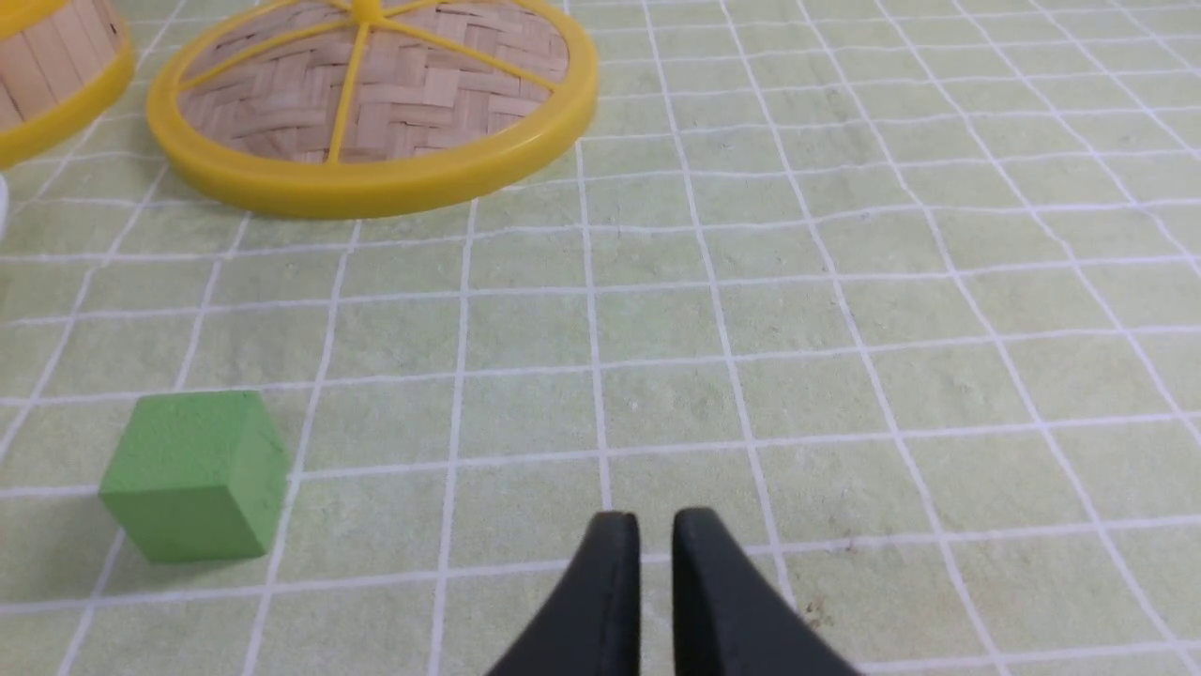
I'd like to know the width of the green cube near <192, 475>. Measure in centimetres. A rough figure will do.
That'd be about 5 centimetres.
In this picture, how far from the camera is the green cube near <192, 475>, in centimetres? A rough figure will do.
Around 23 centimetres.
